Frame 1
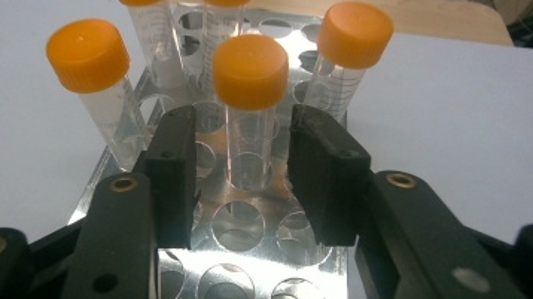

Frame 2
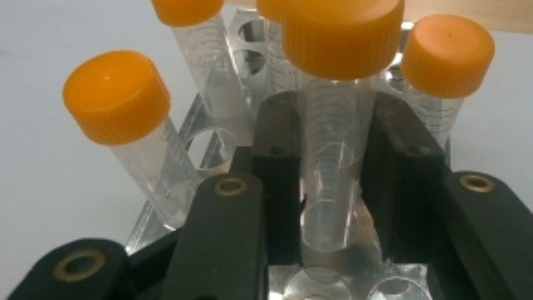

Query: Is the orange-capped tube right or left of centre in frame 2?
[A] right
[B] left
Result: A
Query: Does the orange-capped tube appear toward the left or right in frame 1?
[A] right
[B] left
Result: A
